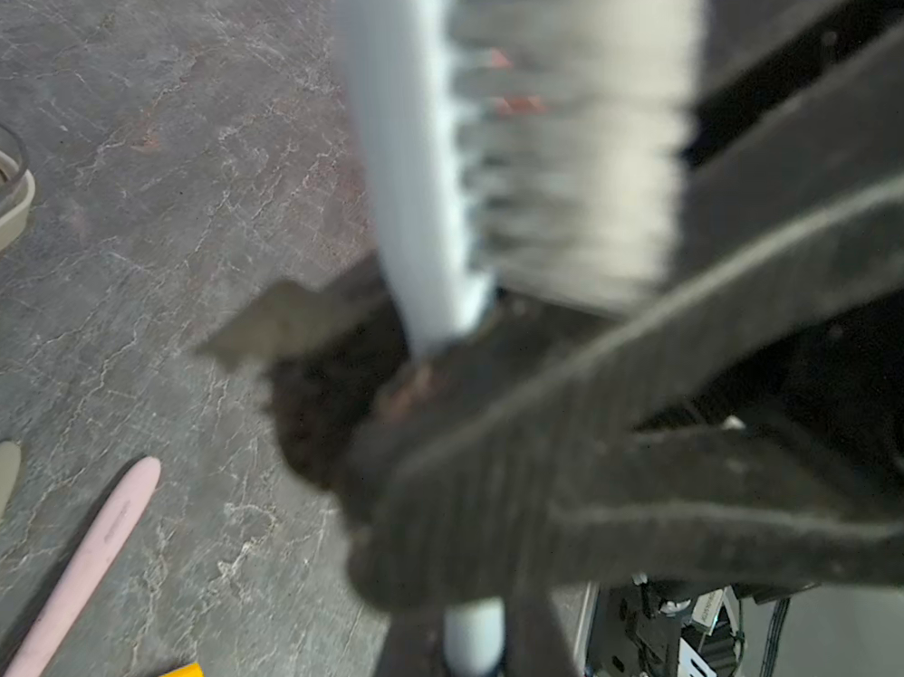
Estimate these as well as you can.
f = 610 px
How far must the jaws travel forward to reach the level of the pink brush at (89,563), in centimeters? Something like 10 cm.
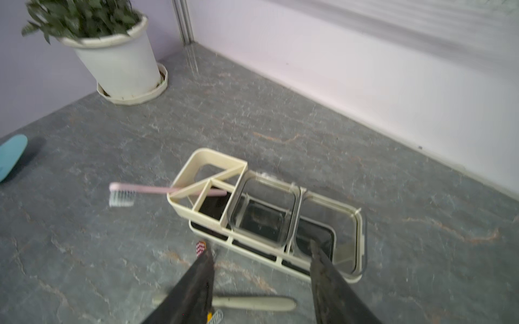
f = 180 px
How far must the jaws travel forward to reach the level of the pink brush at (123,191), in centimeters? Something like 7 cm.
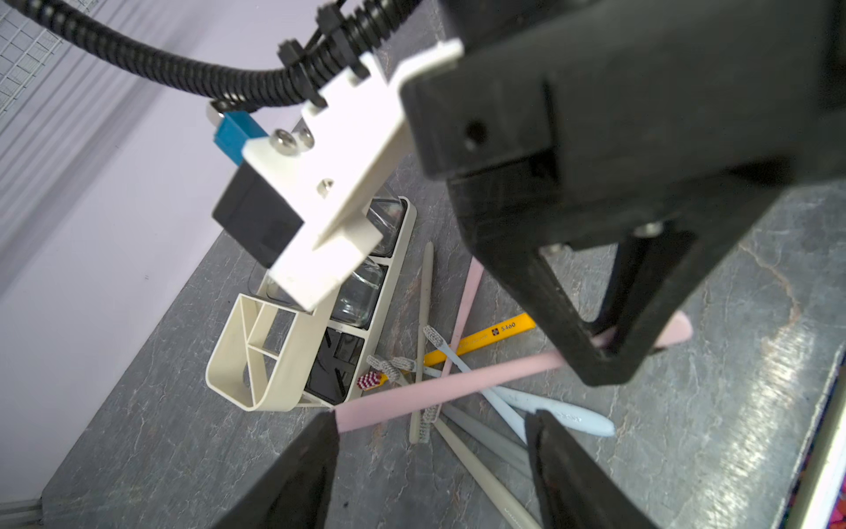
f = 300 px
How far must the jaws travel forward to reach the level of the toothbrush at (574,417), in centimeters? Something like 9 cm.
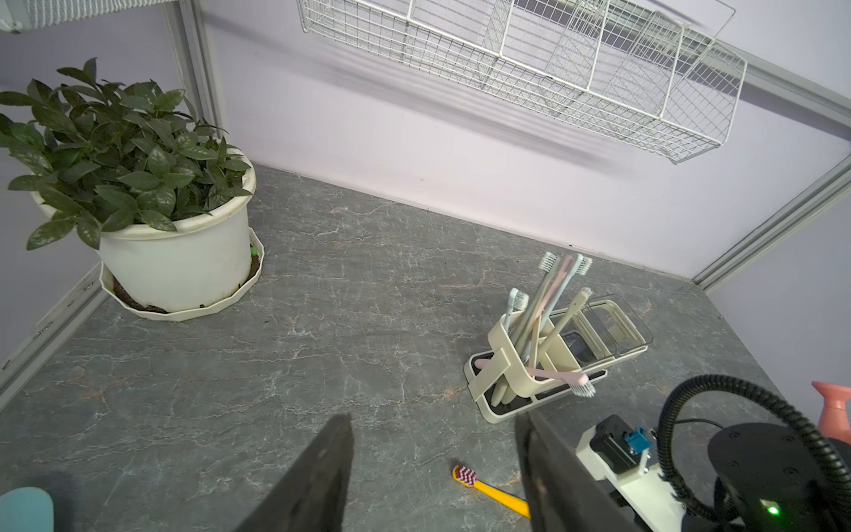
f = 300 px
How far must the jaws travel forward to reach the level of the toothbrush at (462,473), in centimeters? Something like 13 cm.
